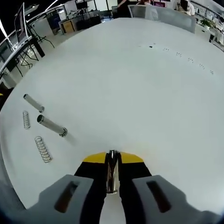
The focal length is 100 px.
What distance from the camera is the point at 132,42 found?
271 mm

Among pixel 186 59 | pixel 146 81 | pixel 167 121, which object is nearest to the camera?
pixel 167 121

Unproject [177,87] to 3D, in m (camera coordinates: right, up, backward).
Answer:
(0.128, 0.047, -0.158)

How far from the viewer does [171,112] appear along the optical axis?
0.138 m

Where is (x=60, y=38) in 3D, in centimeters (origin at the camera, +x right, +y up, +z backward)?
(-217.4, 314.8, -289.2)

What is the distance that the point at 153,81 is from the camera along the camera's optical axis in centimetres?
17.3

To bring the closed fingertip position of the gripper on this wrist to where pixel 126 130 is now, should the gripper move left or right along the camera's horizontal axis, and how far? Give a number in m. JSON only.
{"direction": "right", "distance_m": 0.020}

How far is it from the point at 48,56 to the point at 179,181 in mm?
615

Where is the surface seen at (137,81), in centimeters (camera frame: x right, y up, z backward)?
(4.8, 5.9, -17.9)

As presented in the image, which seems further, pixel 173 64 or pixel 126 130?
pixel 173 64

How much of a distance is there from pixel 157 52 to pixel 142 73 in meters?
0.123

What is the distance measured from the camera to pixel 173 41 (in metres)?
0.265

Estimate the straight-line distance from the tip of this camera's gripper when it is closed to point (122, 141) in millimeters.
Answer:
25

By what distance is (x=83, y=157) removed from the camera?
5.04 inches

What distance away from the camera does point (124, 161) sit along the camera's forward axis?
0.280 feet

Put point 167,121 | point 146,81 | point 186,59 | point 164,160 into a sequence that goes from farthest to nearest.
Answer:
point 186,59
point 146,81
point 167,121
point 164,160

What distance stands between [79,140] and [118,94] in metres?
0.101

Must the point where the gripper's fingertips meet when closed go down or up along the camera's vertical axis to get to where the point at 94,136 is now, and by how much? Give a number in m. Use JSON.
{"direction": "up", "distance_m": 0.024}

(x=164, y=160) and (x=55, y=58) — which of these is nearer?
(x=164, y=160)

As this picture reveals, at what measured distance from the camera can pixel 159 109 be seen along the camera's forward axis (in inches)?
5.66

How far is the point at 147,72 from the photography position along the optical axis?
18.7 cm

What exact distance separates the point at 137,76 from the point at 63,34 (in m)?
5.220

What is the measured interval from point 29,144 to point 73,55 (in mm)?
301

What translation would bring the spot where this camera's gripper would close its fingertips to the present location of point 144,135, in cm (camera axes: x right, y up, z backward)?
(4.4, 2.7, -0.3)

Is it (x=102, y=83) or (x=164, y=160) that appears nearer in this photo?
(x=164, y=160)

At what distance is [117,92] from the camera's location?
17.3 cm

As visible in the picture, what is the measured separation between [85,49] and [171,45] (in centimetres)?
31.3
